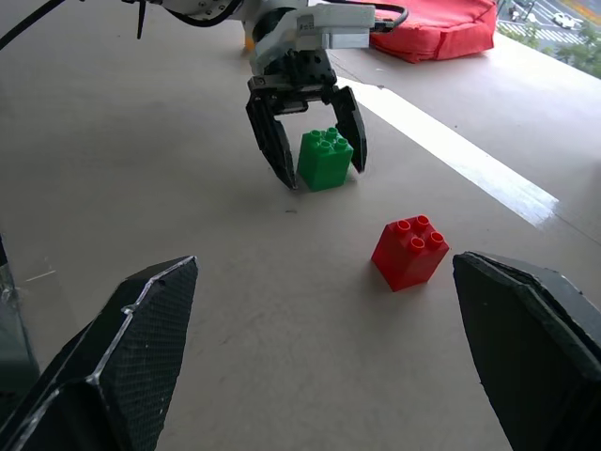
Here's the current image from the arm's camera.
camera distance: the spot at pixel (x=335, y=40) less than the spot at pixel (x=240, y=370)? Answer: no
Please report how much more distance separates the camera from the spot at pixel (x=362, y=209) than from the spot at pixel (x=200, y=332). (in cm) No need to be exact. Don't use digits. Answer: nine centimetres
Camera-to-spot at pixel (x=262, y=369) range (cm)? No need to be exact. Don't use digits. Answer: twenty centimetres
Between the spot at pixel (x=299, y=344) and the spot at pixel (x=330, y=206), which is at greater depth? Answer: the spot at pixel (x=330, y=206)
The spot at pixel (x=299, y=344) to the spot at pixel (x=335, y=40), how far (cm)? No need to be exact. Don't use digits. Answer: twenty centimetres
